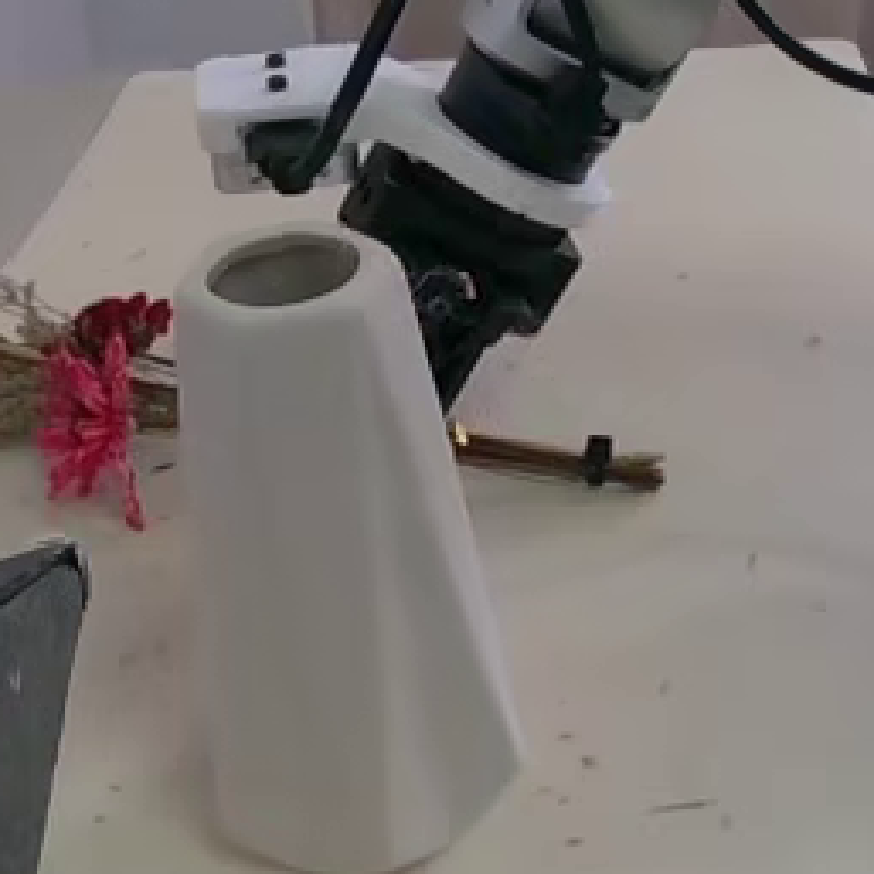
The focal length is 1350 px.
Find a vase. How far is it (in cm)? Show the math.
Pixel: (358, 692)
Edges: (197, 562), (472, 537)
Size in the image = √((472 - 197)² + (562 - 537)²) = 276 px
Actual size ≈ 5.6 cm
Depth = focal length · actual size / size in the image = 1350 · 5.6 / 276 = 27.4 cm
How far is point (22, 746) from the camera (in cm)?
8.9
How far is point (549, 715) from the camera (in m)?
0.347
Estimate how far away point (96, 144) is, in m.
0.685
